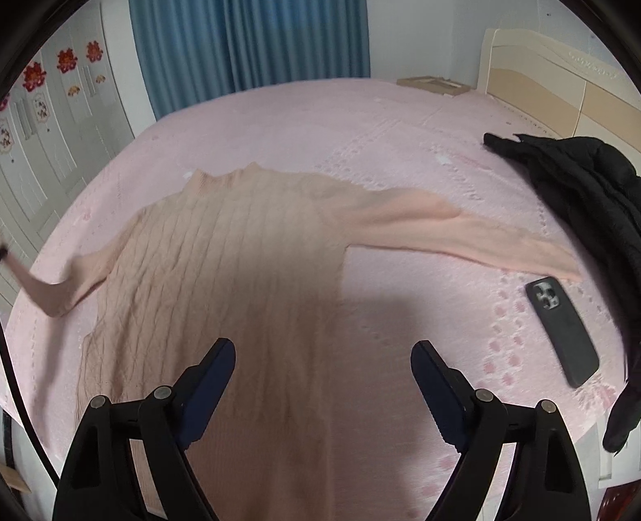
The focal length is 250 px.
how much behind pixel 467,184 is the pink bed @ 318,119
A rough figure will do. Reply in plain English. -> By about 25 cm.
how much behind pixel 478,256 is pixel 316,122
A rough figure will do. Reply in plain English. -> By about 35 cm.
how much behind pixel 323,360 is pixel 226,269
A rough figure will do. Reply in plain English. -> By about 7 cm.
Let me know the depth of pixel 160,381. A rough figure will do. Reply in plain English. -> The camera is 19 cm from pixel 160,381.
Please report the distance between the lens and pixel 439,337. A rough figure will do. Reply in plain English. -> Roughly 21 cm.
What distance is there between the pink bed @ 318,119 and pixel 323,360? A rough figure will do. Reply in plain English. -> Approximately 65 cm.
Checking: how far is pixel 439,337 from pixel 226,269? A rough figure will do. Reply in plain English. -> Best guess: 24 cm.
